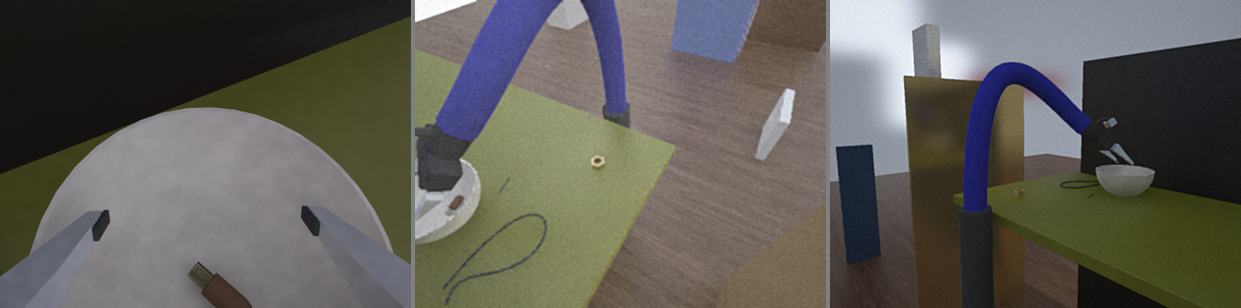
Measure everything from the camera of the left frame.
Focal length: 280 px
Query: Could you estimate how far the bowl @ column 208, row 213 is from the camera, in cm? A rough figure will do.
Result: 23 centimetres
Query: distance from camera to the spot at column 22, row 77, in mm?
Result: 257 millimetres
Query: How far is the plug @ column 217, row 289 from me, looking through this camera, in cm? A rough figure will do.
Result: 19 centimetres
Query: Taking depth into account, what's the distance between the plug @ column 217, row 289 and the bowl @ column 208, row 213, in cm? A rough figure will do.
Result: 6 centimetres
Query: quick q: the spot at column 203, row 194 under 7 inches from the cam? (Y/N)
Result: N
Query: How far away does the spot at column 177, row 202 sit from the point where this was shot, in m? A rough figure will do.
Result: 0.23 metres
